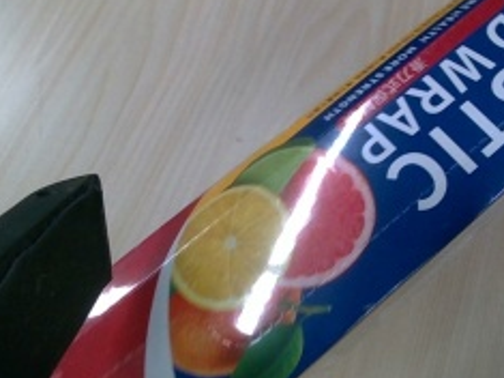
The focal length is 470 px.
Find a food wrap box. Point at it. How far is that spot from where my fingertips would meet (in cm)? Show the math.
Where the fingertips would meet: pixel (318, 192), depth ≈ 11.4 cm
Food wrap box: pixel (258, 275), depth ≈ 10.9 cm
Forward = object depth - fingertip depth = 10.9 - 11.4 = -0.5 cm
Right of the fingertips ≈ -1.4 cm
Down from the fingertips ≈ 1.9 cm
Total distance = sqrt(forward^2 + right^2 + down^2) = sqrt((-0.5)^2 + (-1.4)^2 + 1.9^2) = 2.4 cm
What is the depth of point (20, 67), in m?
0.287
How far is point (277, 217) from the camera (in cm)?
11.2
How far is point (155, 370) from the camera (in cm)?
10.4
